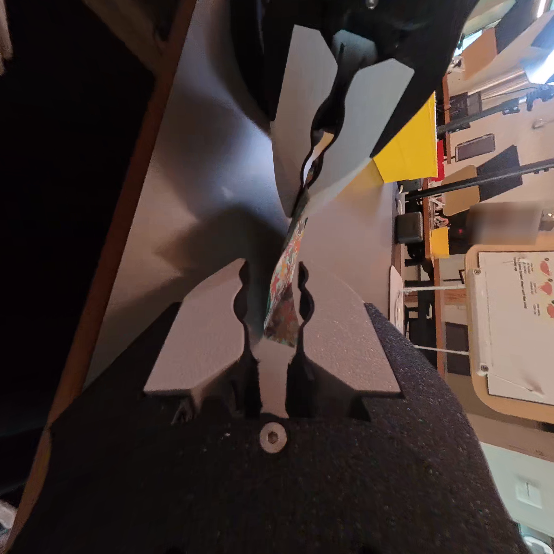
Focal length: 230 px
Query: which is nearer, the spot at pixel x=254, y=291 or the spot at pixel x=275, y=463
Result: The spot at pixel x=275, y=463.
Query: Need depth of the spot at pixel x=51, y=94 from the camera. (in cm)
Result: ~9.6 cm.
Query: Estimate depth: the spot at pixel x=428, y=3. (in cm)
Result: ~10.1 cm.
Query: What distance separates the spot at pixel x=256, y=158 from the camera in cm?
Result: ~18.4 cm.
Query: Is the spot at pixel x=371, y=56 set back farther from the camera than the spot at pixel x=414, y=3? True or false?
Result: True.
